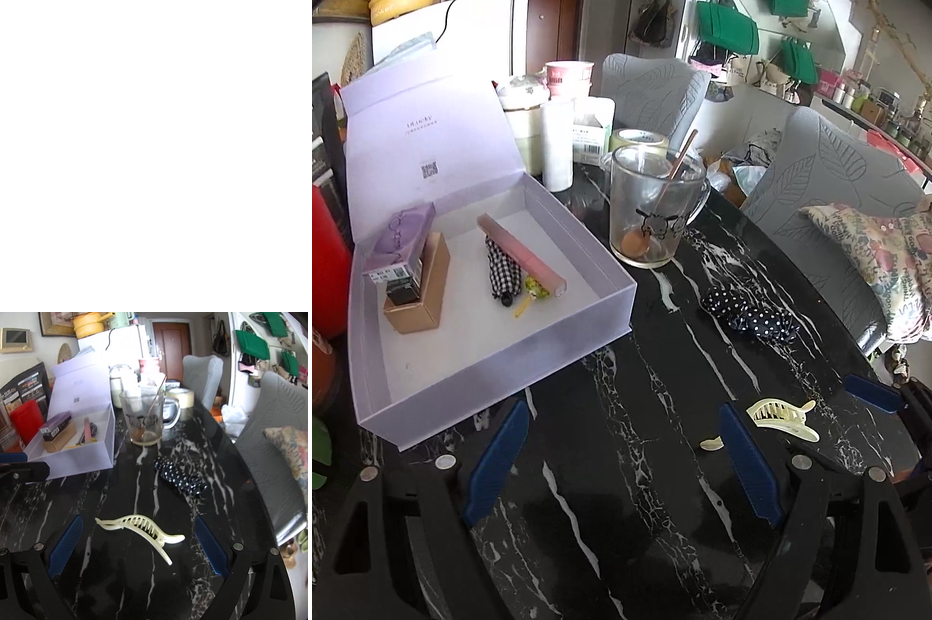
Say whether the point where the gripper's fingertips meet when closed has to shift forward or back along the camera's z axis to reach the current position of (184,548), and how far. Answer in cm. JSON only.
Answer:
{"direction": "forward", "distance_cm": 2.6}

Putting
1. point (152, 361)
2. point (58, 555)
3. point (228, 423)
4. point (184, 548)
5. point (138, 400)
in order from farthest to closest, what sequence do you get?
1. point (228, 423)
2. point (152, 361)
3. point (138, 400)
4. point (184, 548)
5. point (58, 555)

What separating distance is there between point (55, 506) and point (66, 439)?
0.681 ft

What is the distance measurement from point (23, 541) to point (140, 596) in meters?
0.206

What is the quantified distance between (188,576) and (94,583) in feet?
0.358

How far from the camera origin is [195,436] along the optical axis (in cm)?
32.8

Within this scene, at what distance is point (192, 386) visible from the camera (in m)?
0.707

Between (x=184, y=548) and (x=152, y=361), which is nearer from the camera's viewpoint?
(x=184, y=548)

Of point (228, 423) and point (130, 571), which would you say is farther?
point (228, 423)

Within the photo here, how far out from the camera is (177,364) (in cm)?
310.8

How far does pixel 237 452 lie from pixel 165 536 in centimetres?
23.9

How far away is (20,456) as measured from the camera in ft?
0.456

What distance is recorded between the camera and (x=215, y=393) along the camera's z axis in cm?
54.6

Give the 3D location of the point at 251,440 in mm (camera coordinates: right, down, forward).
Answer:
(335, -91, 412)

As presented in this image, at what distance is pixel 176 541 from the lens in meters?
0.153

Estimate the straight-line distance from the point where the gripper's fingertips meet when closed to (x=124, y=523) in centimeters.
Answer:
5.2

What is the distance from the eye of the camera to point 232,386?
1512mm

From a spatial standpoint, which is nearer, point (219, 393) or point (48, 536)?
point (48, 536)

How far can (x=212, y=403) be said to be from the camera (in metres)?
0.589

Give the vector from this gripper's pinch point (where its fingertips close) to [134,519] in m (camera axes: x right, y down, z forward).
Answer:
(-0.010, 0.022, 0.039)

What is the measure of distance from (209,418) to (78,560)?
454 mm

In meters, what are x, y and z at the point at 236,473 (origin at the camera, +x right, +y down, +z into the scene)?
(0.151, 0.012, 0.236)

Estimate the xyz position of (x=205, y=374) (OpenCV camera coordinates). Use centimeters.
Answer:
(23.8, -41.0, 53.0)

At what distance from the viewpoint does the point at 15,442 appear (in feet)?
0.846

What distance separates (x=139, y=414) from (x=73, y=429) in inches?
9.11

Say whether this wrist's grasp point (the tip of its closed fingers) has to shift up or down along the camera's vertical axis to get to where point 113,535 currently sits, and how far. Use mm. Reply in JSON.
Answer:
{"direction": "down", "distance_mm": 46}

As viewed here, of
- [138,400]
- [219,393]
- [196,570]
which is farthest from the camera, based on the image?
[219,393]
